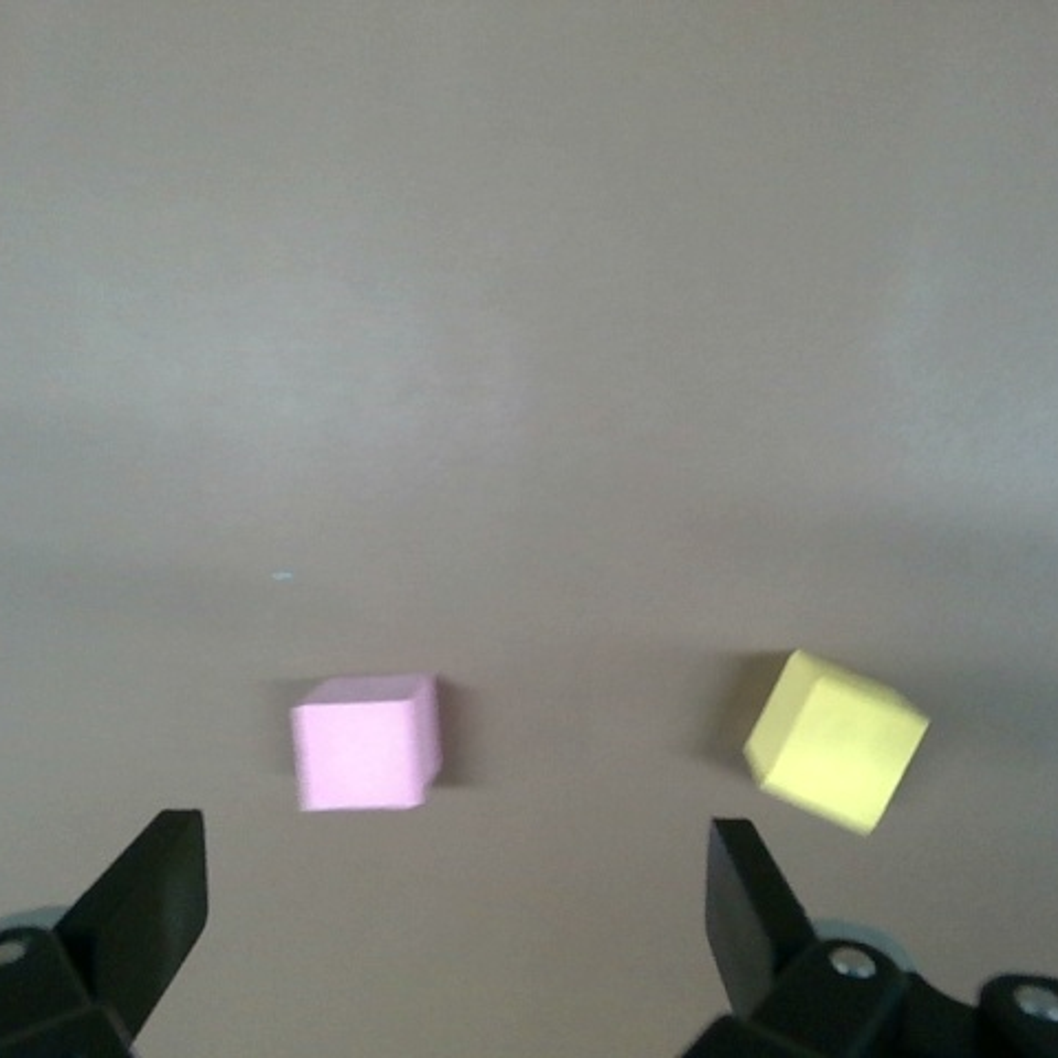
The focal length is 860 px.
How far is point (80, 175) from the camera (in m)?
0.499
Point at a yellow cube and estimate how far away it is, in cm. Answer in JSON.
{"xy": [836, 739], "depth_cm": 42.8}
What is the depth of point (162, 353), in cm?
50.6
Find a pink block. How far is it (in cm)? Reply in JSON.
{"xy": [364, 728], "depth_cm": 45.8}
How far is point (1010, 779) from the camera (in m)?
0.482
